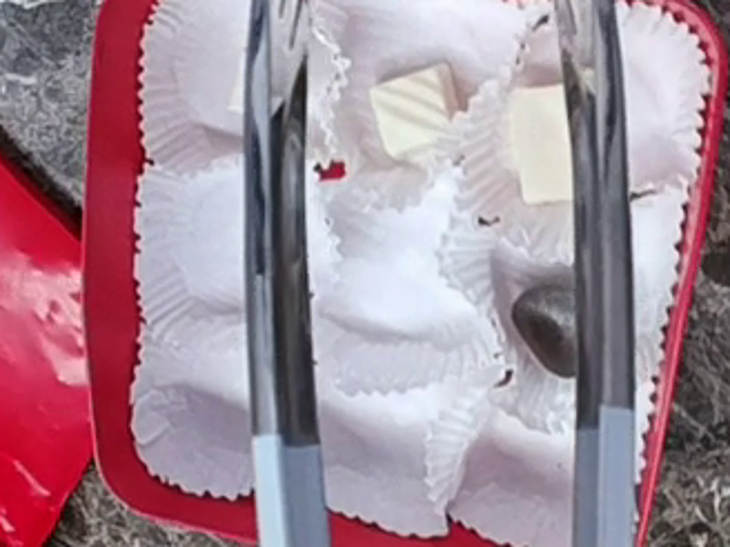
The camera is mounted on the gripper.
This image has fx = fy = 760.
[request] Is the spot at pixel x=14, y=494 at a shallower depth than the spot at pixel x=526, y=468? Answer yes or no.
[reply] No
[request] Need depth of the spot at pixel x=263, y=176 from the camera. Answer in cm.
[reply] 7.6
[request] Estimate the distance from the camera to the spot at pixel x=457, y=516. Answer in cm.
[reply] 26.1
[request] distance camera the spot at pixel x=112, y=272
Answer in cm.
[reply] 25.1
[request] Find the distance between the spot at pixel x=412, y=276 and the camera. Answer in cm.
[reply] 24.7
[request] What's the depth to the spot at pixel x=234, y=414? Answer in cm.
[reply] 29.3
